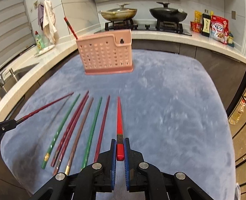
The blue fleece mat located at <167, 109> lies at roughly 28 centimetres from the camera.
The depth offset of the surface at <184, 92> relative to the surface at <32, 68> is -19 centimetres.
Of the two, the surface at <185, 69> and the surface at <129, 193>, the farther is the surface at <185, 69>.
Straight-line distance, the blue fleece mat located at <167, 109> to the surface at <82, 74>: 34 centimetres.
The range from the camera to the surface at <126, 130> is 25 centimetres.
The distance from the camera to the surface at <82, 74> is 45 centimetres.
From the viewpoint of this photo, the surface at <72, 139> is 24 centimetres away.
